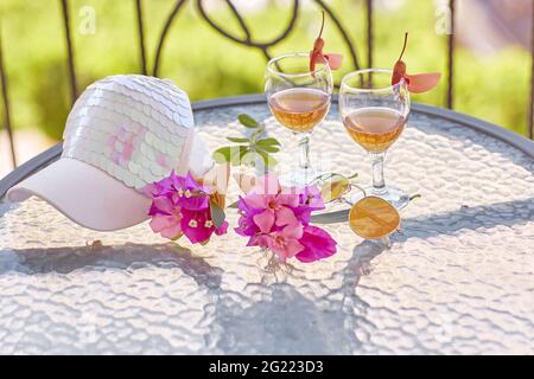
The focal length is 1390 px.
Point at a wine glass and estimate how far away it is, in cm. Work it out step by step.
Position in the image: (375, 122)
Edges: (368, 69), (398, 209)
Apparent span = sqrt((398 - 368)**2 + (209 - 69)**2) = 143 px
Actual span ~ 16.6 cm
Depth = focal length * actual span / apparent span = 1390 * 16.6 / 143 = 161.4 cm
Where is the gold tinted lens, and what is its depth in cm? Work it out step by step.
Position in the image: (374, 218)
Edges: (349, 216), (399, 220)
Apparent span = sqrt((399 - 349)**2 + (220 - 216)**2) = 50 px
Actual span ~ 5.6 cm
Depth = focal length * actual span / apparent span = 1390 * 5.6 / 50 = 155.7 cm
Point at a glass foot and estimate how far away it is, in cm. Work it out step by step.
Position in the image: (386, 194)
Edges: (351, 196), (408, 198)
Apparent span = sqrt((408 - 351)**2 + (198 - 196)**2) = 57 px
Actual span ~ 6.9 cm
Depth = focal length * actual span / apparent span = 1390 * 6.9 / 57 = 168.3 cm
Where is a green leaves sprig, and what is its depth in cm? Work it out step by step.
Position in the image: (249, 146)
Edges: (214, 156), (277, 140)
Apparent span = sqrt((277 - 214)**2 + (156 - 140)**2) = 65 px
Actual span ~ 8.3 cm
Depth = focal length * actual span / apparent span = 1390 * 8.3 / 65 = 177.5 cm
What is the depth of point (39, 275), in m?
1.543
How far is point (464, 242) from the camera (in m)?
1.573
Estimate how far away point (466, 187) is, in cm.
170.1
